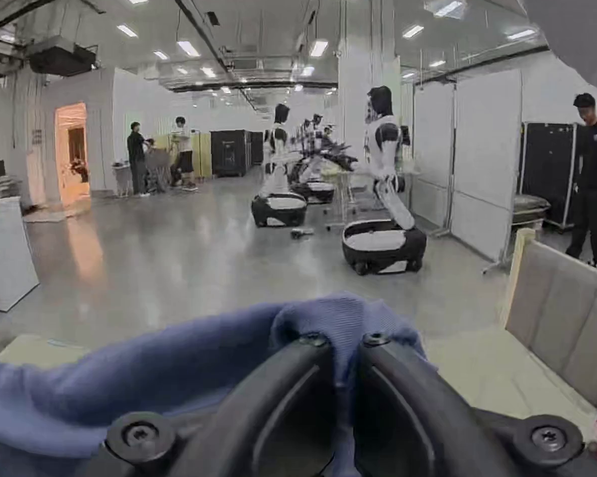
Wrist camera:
**The point at [377, 242] is it farther from camera than the point at [137, 182]?**
no

**From this vantage point, how far off is the point at [444, 174]? Round it. Use a full sentence.**
The point at [444, 174] sits 2.9 metres from the camera.

**Is the point at [536, 173] at a shallower depth than the point at [101, 224]?**
yes

**Taking depth into account, what's the distance between the point at [101, 224] and the point at [377, 242]? Round it. Use a full sentence.**
As the crow flies, the point at [101, 224] to the point at [377, 242] is 4.3 metres.

